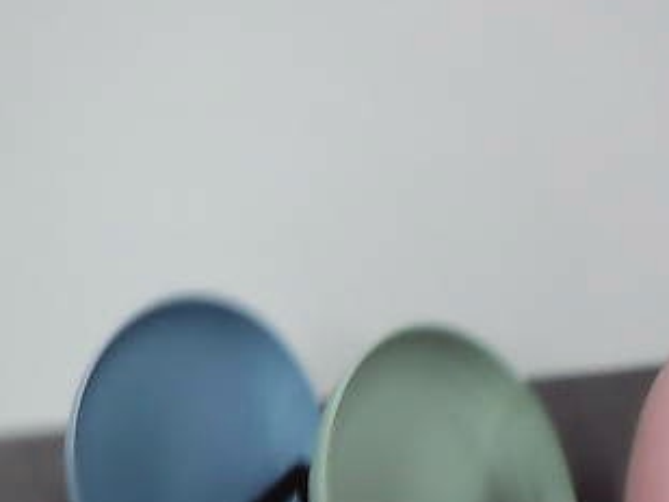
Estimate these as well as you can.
Query: Let me know the depth of the spot at pixel 96,284. (in mm) Number only.
Result: 826
Query: Let me know the depth of the spot at pixel 163,24. (in mm) Number only.
Result: 751
Query: Let me know the depth of the spot at pixel 572,373. (in mm) Number only.
Result: 788
Query: Let me know the depth of the spot at pixel 124,466. (in mm) Number only.
Result: 536
